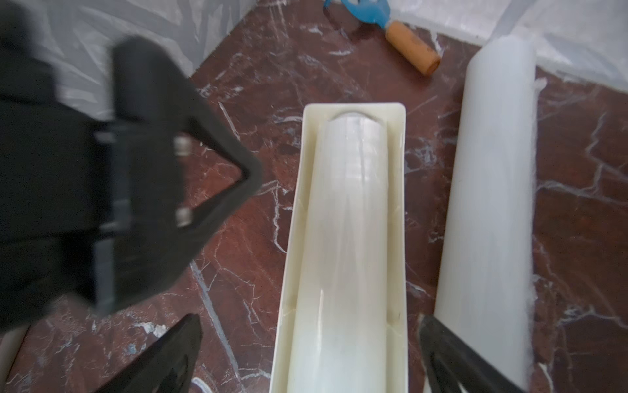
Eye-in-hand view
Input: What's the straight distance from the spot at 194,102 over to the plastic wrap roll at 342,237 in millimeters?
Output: 113
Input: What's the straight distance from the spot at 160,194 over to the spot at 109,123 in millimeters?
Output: 20
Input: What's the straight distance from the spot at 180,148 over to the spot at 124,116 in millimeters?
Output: 15
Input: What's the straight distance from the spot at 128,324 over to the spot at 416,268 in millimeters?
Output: 304
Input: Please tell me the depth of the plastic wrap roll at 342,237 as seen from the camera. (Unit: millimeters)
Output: 151
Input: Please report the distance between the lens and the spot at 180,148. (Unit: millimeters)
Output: 69
